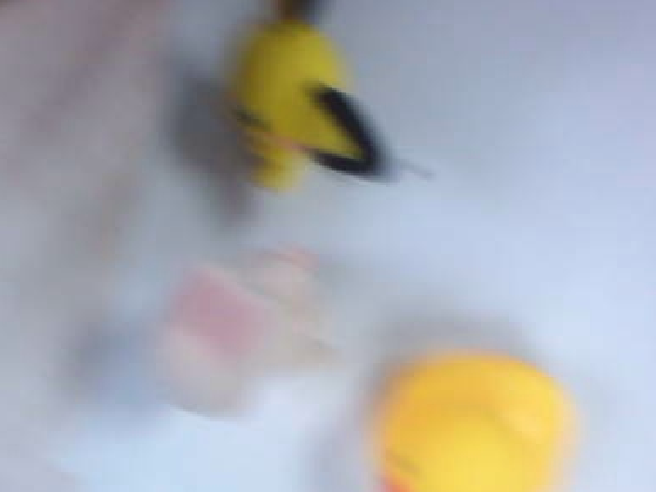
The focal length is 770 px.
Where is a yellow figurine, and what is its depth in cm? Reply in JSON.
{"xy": [472, 426], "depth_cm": 17.5}
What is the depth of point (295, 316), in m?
0.19
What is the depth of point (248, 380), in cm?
15.9
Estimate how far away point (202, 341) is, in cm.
15.6
